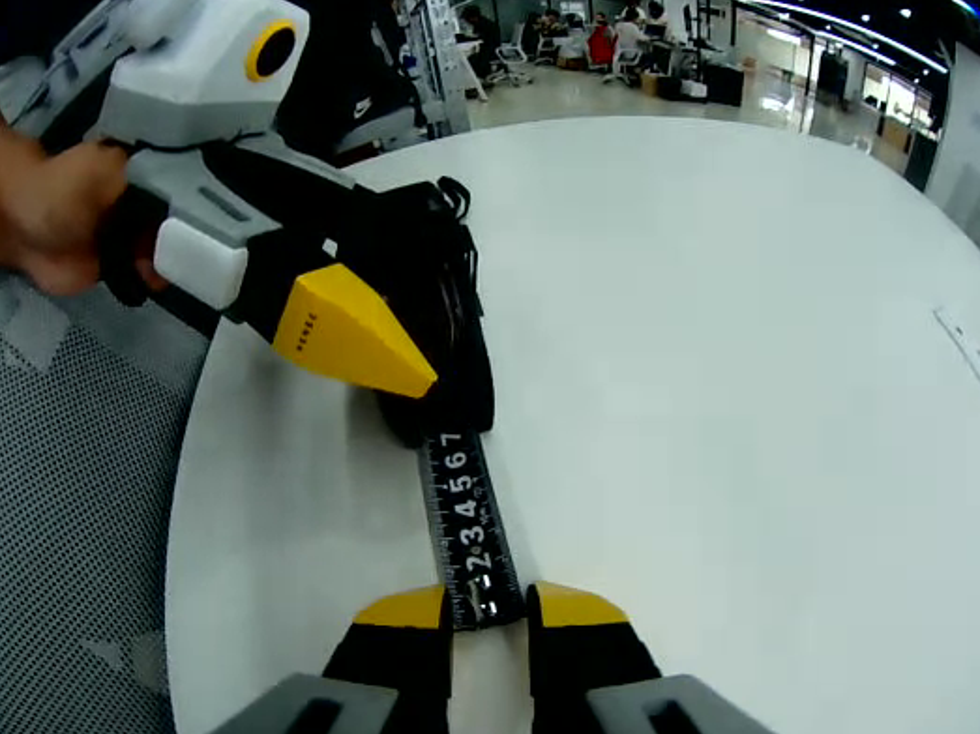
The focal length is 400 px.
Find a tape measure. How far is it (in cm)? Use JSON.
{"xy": [476, 568], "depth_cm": 11.3}
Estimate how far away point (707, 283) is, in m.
0.20
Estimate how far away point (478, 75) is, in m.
3.52
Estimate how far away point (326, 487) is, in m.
0.16
